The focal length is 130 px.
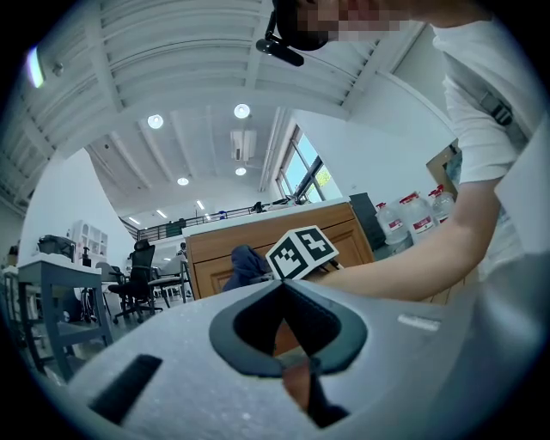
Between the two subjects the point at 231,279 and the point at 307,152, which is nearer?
the point at 231,279

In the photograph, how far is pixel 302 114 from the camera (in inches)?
110.18

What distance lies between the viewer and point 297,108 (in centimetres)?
184.0

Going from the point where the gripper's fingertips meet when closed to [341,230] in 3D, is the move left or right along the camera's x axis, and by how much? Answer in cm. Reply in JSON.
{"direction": "right", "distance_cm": 22.5}

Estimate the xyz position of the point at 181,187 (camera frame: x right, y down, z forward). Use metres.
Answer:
(-4.567, -1.453, 5.220)

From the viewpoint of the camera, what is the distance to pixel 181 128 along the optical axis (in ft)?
9.600

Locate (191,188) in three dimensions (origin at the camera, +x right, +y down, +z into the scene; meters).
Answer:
(-4.141, -1.419, 5.408)

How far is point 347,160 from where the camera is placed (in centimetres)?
232.3

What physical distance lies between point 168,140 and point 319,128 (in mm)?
4767

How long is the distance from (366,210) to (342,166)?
4.188 feet

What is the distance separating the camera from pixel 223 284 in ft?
0.931

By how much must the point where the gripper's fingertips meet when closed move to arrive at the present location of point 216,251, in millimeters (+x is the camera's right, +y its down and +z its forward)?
(-165, 31, 199)

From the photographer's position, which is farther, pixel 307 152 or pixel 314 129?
pixel 307 152

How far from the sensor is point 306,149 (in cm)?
337.8

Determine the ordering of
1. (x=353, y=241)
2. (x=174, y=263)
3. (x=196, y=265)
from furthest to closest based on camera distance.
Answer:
1. (x=174, y=263)
2. (x=353, y=241)
3. (x=196, y=265)

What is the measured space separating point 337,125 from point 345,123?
0.211 meters

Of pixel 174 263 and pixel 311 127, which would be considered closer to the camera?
pixel 174 263

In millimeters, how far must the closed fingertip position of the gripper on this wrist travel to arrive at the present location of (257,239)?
249

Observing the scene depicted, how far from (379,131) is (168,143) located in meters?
5.916

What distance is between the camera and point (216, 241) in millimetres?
318

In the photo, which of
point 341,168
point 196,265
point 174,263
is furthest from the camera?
point 341,168

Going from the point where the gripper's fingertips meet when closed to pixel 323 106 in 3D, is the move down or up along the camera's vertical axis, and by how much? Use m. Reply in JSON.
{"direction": "up", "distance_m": 2.297}

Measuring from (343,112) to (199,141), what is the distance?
433.1 cm

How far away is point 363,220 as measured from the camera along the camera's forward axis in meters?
1.655

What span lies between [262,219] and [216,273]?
0.192 m

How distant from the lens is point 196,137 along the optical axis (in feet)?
11.397

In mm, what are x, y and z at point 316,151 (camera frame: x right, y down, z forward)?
(951, -1660, 2939)
